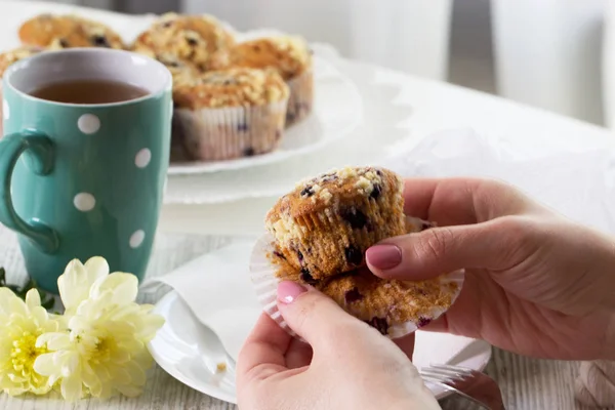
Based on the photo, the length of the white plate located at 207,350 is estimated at 15.7cm.
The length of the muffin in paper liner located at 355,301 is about 8.6cm.
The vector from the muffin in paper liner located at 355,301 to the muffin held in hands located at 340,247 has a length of 2.5cm.
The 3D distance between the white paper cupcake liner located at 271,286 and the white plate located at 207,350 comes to 4.9cm.
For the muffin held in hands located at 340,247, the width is 8.2cm.
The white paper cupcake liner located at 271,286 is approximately 8.9cm in width.
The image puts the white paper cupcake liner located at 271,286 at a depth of 61.3cm.
